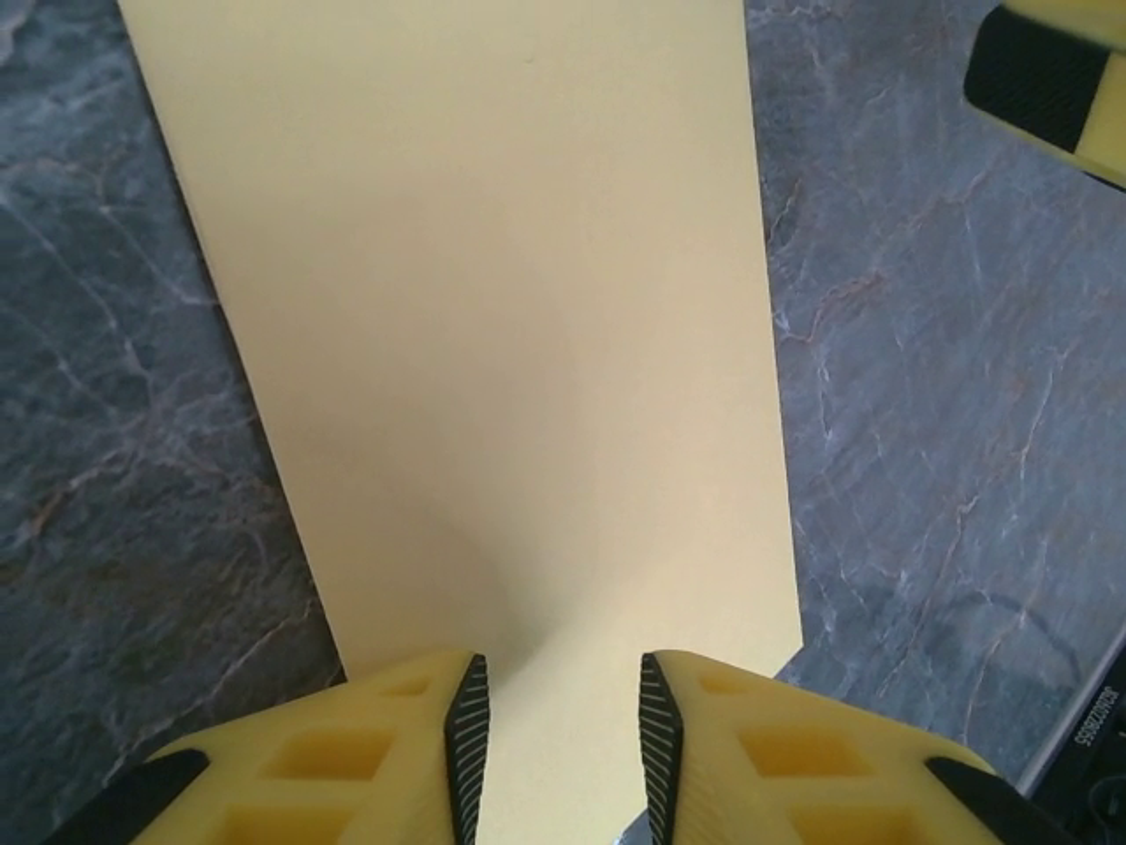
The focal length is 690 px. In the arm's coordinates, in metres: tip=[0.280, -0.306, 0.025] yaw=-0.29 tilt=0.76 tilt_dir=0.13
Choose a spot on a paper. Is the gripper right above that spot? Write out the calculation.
Paper: at (511, 317)
Where the gripper would land: (508, 646)
Gap right in the image ~ 0.001 m
Gap up in the image ~ 0.048 m
Image right, in the arm's axes = (cos(yaw), sin(yaw)) = (cos(-0.29), sin(-0.29)) = (0.958, -0.286)
Image up, in the arm's axes = (-sin(yaw), cos(yaw)) = (0.286, 0.958)
Move = gap right * image right + gap up * image up = 0.001 * (0.958, -0.286) + 0.048 * (0.286, 0.958) = (0.015, 0.046) m
New position = tip + move = (0.280, -0.306) + (0.015, 0.046) = (0.295, -0.260) m
Length of the move = sqrt(0.015**2 + 0.046**2) = 0.048 m
Lined up (within 0.02 m)? 0.048 >= 0.02, so no
